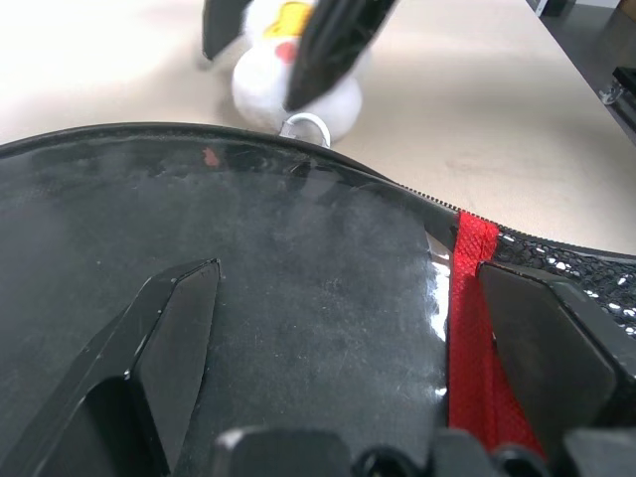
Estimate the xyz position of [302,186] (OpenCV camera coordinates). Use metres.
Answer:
(-0.005, -0.018, 0.131)

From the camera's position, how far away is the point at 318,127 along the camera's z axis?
6.20 inches

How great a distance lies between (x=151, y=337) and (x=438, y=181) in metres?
0.128

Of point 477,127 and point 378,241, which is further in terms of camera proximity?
point 477,127

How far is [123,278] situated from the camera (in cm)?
10.6

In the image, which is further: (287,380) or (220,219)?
(220,219)

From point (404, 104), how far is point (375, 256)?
0.107m

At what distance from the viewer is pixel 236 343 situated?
9.7 centimetres

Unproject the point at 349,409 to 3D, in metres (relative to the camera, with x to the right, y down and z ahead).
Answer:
(0.007, 0.039, 0.090)

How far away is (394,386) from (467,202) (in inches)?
3.40

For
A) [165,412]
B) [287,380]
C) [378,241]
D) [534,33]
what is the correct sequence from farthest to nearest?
[534,33] → [378,241] → [287,380] → [165,412]

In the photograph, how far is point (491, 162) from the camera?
0.170m

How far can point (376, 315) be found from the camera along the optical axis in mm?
104

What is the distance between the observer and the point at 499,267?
0.311 ft

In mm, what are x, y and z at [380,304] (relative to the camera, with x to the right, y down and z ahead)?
(17, 17, 106)

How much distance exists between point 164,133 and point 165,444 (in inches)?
4.15

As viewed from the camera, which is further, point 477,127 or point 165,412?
point 477,127

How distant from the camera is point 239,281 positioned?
0.354 feet

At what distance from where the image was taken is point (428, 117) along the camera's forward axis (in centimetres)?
18.7

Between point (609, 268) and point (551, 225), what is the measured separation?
1.65 inches

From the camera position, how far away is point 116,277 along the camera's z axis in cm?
10.6

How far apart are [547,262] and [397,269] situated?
4.0 cm

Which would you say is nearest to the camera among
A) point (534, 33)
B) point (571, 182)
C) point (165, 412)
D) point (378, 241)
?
point (165, 412)
